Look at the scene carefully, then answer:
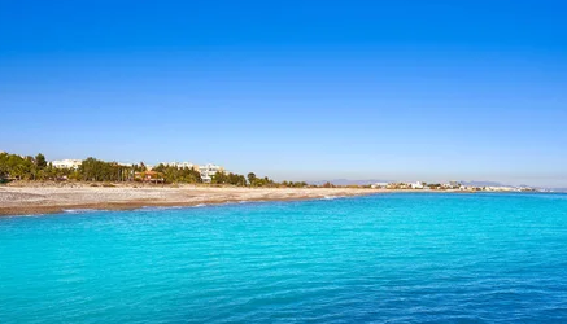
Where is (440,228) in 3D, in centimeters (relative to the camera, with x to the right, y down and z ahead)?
(1495, 640, 4560)

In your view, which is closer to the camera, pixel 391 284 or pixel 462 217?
pixel 391 284

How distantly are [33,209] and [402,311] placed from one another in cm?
5155

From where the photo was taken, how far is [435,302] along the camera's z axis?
663 inches

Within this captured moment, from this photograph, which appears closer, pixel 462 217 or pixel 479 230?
pixel 479 230

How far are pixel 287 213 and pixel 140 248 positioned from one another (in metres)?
36.5

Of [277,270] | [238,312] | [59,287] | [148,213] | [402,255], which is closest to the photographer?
[238,312]

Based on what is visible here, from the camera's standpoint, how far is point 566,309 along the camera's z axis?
16311 millimetres

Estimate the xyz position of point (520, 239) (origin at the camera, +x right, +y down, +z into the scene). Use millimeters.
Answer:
(18676, 6103, 37726)

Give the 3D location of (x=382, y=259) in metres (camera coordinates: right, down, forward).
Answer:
(5.40, 5.39, 26.15)

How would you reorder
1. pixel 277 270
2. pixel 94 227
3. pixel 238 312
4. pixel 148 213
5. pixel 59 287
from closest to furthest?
pixel 238 312, pixel 59 287, pixel 277 270, pixel 94 227, pixel 148 213

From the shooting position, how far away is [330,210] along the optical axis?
2911 inches

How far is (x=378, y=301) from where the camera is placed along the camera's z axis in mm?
16983

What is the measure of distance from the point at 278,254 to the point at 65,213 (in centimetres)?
3639

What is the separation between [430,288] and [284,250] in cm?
1145

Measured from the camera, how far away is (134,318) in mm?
14761

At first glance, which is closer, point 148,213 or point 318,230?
point 318,230

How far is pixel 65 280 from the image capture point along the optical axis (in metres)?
20.3

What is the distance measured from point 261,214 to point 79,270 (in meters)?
38.7

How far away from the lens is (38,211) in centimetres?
5351

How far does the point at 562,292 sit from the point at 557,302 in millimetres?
2033

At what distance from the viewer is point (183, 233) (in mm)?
37800

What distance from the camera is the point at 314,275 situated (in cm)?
2161
